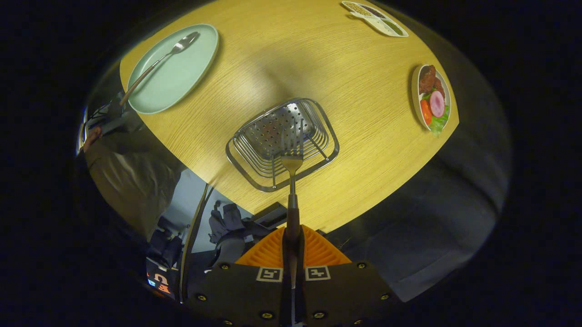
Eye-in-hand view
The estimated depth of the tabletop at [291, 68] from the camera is 17.3 cm.
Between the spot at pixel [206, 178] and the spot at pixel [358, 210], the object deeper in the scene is the spot at pixel [358, 210].
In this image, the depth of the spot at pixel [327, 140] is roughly 24.2 cm.
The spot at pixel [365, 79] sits 18.6 cm from the camera.
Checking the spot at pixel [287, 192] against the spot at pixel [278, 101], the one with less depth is the spot at pixel [278, 101].
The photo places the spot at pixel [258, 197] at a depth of 30.5 cm.
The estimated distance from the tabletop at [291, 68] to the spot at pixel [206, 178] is 27.6 cm.
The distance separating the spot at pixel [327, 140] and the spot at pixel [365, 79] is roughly 14.7 cm.
